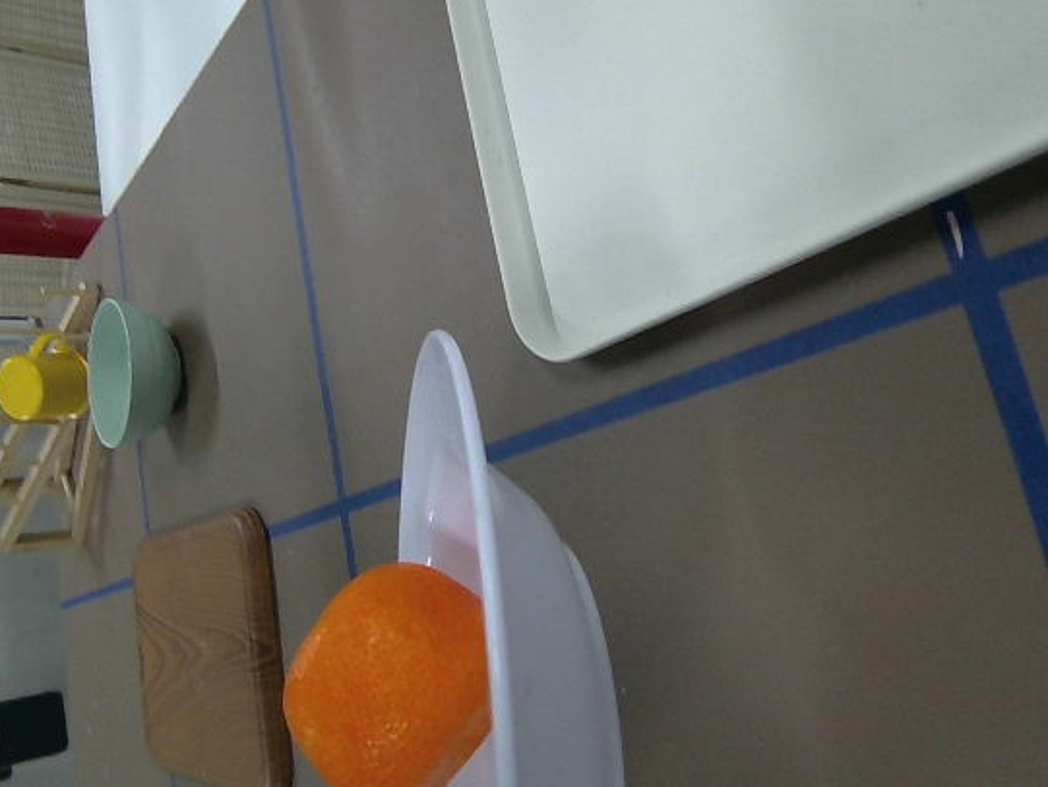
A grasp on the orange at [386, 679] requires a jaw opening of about 53 millimetres.
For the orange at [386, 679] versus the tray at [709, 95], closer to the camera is the orange.
